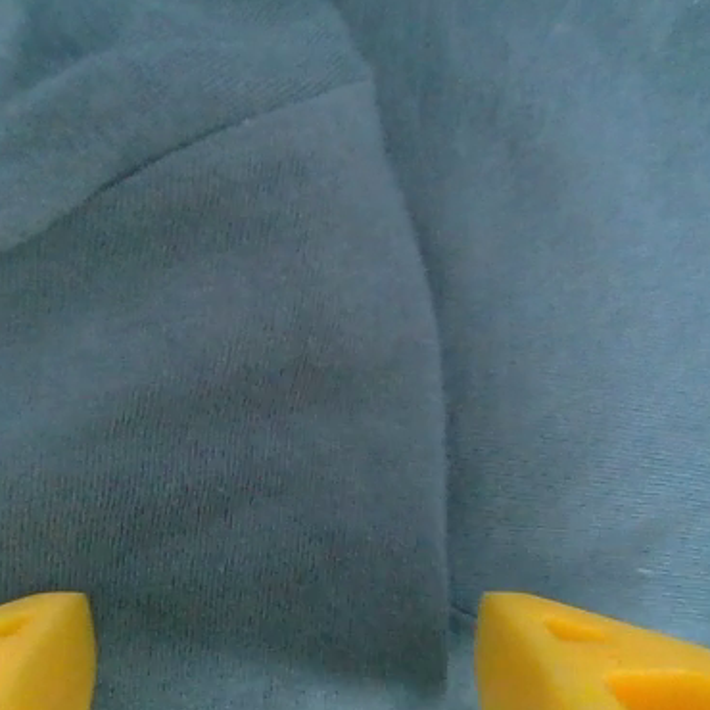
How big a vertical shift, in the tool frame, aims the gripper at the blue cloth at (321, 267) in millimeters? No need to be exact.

42 up

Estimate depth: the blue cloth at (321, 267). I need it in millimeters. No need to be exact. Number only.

90

